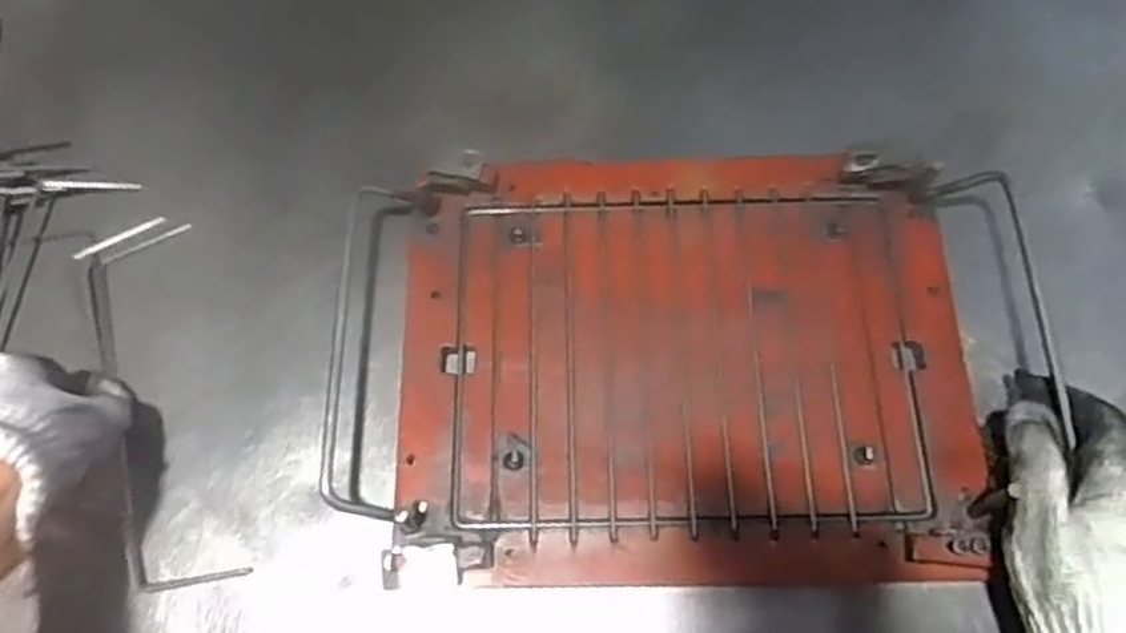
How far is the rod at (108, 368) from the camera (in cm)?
46.8
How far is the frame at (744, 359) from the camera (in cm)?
46.7
